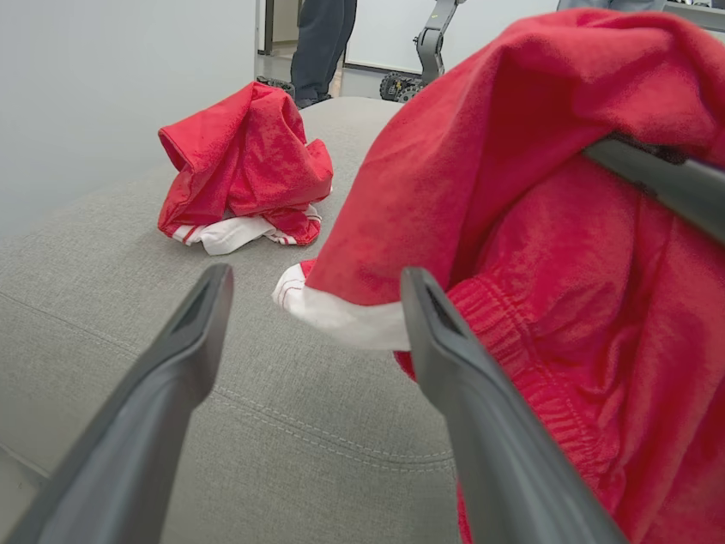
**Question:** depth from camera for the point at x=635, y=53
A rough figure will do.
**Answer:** 5 in

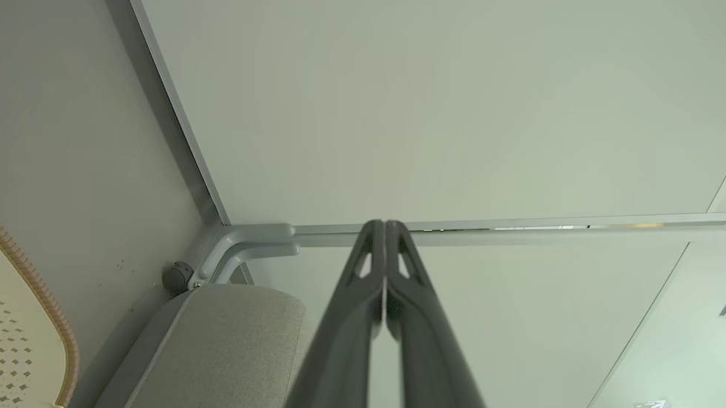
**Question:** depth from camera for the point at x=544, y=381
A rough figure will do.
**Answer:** 50 in

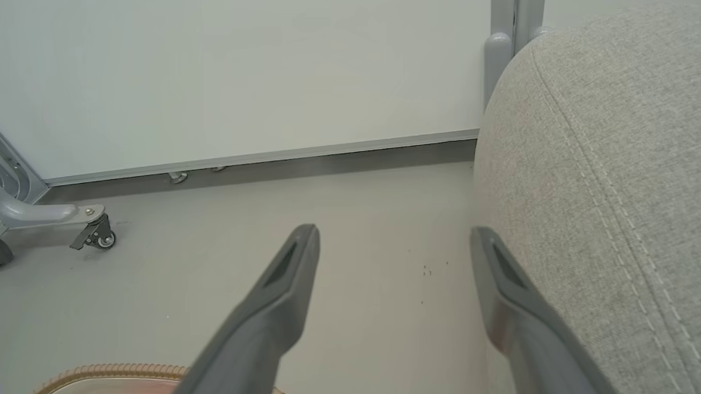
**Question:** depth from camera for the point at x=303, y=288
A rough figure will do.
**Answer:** 4 in

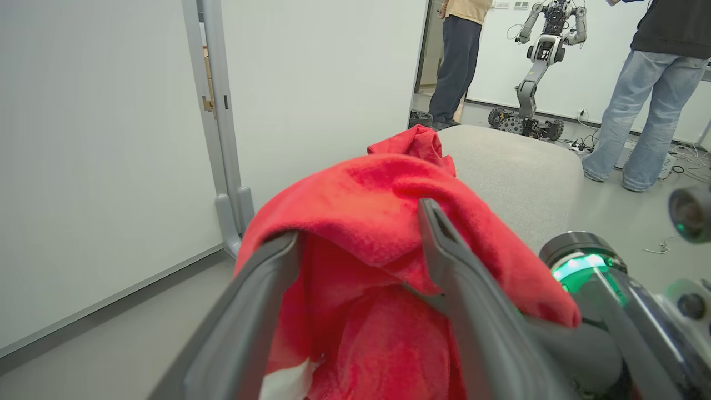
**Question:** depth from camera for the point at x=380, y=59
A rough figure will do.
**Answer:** 44 in

